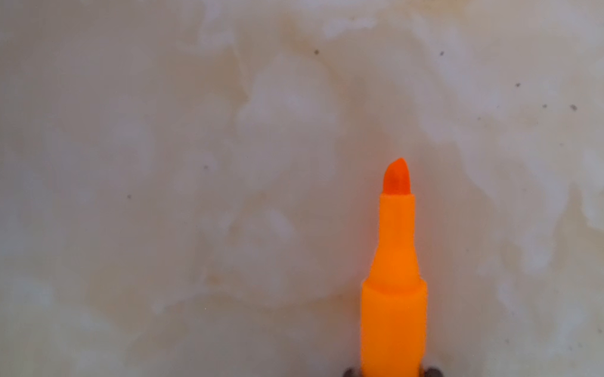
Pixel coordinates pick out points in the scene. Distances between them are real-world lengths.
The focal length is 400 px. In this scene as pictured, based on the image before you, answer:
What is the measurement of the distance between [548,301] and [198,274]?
86 mm

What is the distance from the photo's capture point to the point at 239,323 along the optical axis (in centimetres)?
10.5

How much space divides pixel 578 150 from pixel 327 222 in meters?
0.06

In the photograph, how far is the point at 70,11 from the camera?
0.10 meters

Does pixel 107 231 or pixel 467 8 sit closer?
pixel 467 8

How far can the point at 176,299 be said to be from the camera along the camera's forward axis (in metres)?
0.11

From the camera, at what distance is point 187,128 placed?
102 mm

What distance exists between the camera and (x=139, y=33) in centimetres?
10.2

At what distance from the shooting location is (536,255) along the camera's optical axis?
89mm

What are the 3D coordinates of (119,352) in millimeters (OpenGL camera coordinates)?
(-42, -37, -112)

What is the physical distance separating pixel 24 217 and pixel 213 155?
46 mm

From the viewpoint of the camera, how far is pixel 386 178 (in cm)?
9.1

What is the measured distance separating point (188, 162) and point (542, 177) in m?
0.09

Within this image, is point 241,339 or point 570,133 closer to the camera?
point 570,133

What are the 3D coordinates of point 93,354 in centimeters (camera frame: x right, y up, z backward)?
(-4.8, -3.7, -11.3)

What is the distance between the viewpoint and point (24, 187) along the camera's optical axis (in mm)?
111

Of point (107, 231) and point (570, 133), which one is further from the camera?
point (107, 231)

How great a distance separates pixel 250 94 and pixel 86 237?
1.99 inches

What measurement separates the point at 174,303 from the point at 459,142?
3.05 inches

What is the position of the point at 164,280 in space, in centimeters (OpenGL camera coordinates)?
(-3.1, -2.0, -10.7)

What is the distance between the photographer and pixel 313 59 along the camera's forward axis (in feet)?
0.31
